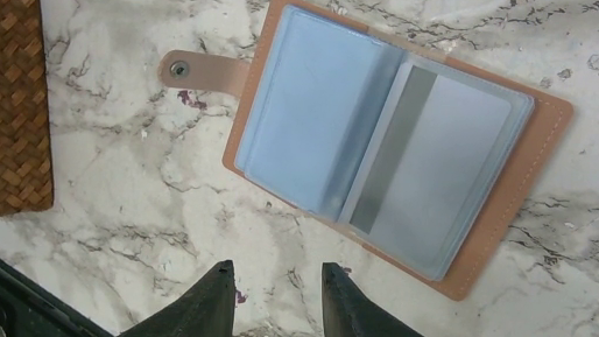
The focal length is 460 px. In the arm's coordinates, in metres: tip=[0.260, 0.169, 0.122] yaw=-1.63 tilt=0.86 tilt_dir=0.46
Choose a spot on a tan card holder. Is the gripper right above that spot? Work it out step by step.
Tan card holder: pixel (183, 69)
Going straight down, the gripper lands at: (381, 223)
Offset right in the picture ≈ -0.105 m
Offset up in the picture ≈ 0.083 m
Picture right, in the arm's axes = (cos(yaw), sin(yaw)) = (cos(-1.63), sin(-1.63)) = (-0.059, -0.998)
Picture up, in the arm's axes = (-sin(yaw), cos(yaw)) = (0.998, -0.059)
Move = offset right * picture right + offset up * picture up = -0.105 * (-0.059, -0.998) + 0.083 * (0.998, -0.059) = (0.089, 0.100) m
Goal = tip + move = (0.260, 0.169) + (0.089, 0.100) = (0.349, 0.269) m
Length of the move = sqrt(0.089^2 + 0.100^2) = 0.134 m
Lined up (within 0.02 m)? 0.134 >= 0.02, so no
